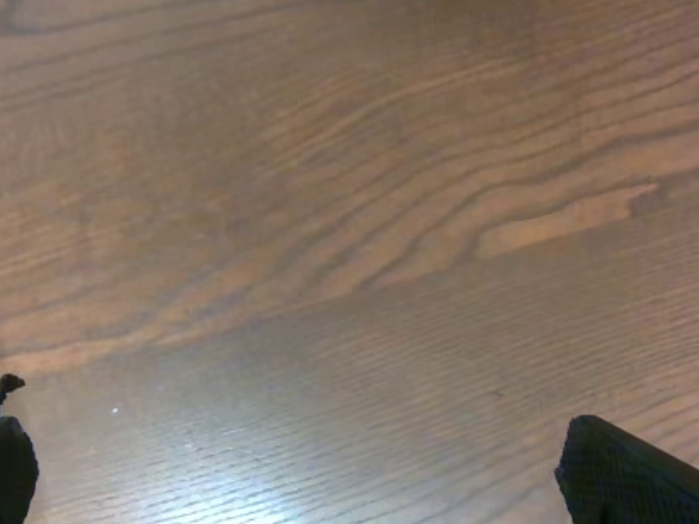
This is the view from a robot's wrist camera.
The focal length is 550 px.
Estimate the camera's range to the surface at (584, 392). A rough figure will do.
367 millimeters
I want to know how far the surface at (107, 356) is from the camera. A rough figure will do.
369 millimeters
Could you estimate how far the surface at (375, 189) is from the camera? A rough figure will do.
374 millimeters
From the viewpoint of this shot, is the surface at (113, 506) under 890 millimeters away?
yes
